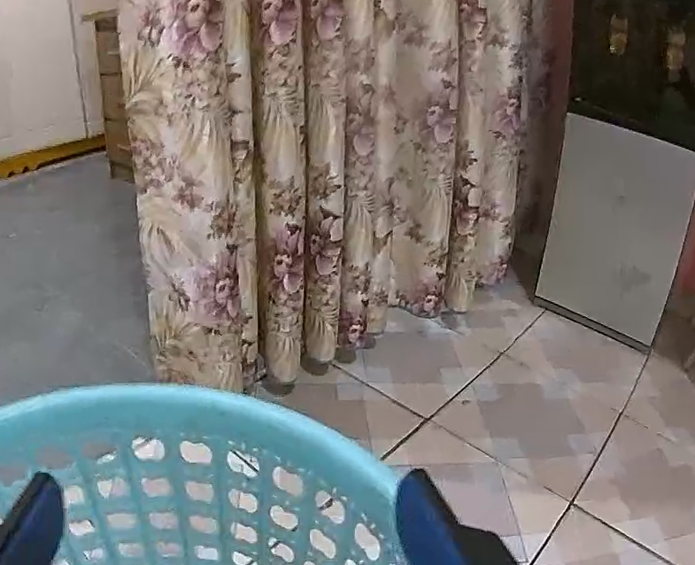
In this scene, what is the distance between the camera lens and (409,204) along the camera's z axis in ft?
3.450

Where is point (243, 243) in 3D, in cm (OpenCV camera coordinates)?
(-14.8, -5.8, 77.9)

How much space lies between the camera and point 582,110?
114.1cm

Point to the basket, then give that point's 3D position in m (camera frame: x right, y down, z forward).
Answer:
[135,408], at (-0.095, 0.057, 0.228)

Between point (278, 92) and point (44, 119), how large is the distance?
7.163 ft

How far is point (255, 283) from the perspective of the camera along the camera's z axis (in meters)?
0.843

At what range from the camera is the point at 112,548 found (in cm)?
24.9

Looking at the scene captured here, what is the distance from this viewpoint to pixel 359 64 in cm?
80.9

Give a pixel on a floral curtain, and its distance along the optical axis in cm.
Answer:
(313, 102), 78.5 cm

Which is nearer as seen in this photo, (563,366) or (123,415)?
(123,415)

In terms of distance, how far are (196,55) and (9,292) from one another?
3.417 feet

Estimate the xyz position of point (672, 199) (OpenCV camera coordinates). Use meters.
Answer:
(0.745, -0.196, 1.067)

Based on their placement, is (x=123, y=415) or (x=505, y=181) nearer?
(x=123, y=415)

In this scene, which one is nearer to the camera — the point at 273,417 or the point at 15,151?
the point at 273,417

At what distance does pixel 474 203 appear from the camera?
108.8 cm

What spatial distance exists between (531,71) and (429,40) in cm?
62.9

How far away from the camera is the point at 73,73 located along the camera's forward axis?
235.9cm

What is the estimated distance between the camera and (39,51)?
86.00 inches

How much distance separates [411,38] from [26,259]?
1280 mm
